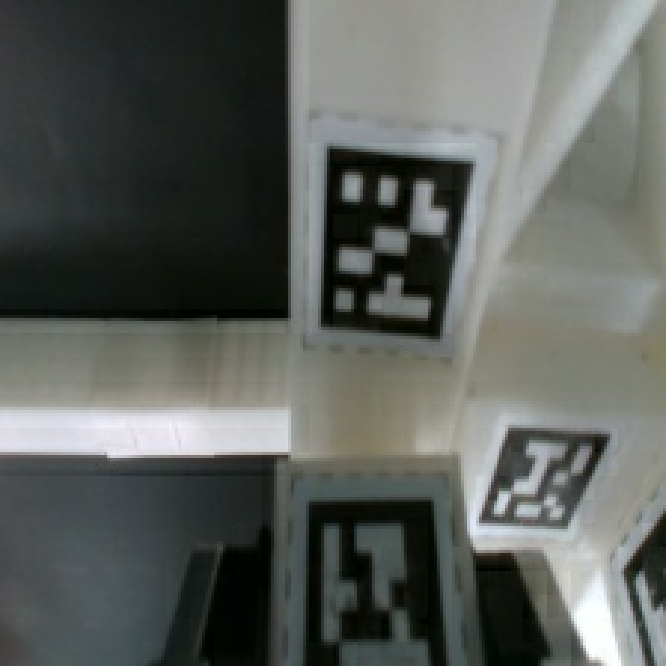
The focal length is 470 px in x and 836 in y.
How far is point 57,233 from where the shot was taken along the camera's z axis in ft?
0.655

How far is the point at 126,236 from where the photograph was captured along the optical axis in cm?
20.1

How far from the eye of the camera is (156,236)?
0.200 meters

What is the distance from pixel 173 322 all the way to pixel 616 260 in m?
0.187

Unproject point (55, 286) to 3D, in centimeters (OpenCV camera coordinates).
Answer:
(-12.8, -1.1, 21.3)

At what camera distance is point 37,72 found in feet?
0.551

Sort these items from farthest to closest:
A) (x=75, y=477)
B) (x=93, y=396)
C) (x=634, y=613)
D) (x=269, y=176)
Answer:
1. (x=75, y=477)
2. (x=93, y=396)
3. (x=269, y=176)
4. (x=634, y=613)

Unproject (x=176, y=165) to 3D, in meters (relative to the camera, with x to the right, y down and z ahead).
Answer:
(-0.063, -0.036, 0.185)

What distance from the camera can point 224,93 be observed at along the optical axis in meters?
0.171

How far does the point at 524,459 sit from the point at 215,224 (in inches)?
5.58

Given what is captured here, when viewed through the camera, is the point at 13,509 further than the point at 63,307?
Yes

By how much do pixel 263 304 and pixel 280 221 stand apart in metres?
0.031

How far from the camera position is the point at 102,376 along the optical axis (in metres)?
0.211

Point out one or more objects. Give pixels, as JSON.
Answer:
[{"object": "fiducial marker", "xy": [393, 239]}]

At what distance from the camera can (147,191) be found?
0.190 metres

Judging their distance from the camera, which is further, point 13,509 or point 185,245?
point 13,509

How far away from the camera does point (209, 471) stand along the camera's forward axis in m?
0.282

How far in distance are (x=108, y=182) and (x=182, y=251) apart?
0.032 m
